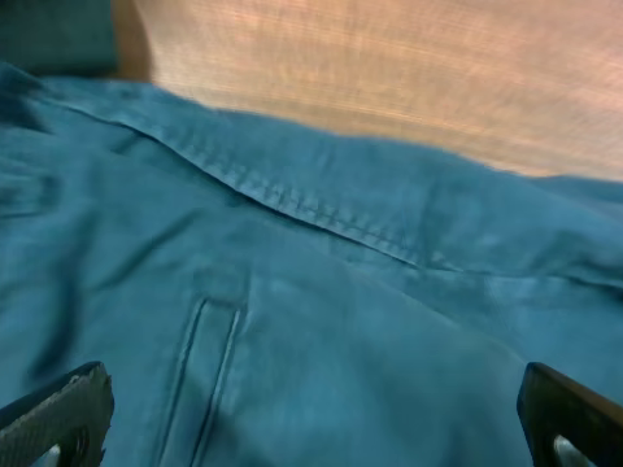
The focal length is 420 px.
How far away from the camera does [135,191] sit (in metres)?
0.206

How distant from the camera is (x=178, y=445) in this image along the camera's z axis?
0.188m

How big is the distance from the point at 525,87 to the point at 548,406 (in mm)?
232

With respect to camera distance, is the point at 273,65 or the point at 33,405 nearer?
the point at 33,405

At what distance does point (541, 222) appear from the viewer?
8.87 inches

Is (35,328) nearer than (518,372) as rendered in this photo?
Yes

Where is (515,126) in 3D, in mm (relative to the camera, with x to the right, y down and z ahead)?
(124, -65, 252)

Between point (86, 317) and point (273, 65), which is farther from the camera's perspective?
point (273, 65)

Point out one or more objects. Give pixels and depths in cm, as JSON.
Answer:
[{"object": "cloth", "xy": [331, 313], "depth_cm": 21.2}]

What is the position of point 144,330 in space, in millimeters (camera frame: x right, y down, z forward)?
(-78, 45, 198)

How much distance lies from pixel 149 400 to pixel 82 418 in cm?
11.5

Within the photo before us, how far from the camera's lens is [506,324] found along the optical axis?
22.9 centimetres

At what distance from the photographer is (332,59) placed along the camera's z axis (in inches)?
9.44

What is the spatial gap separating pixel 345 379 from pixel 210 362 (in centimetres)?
6.6

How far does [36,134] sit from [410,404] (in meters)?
0.224

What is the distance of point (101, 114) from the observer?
20.6 cm

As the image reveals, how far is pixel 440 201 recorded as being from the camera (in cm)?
22.5

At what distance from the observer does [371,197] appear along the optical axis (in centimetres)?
22.3
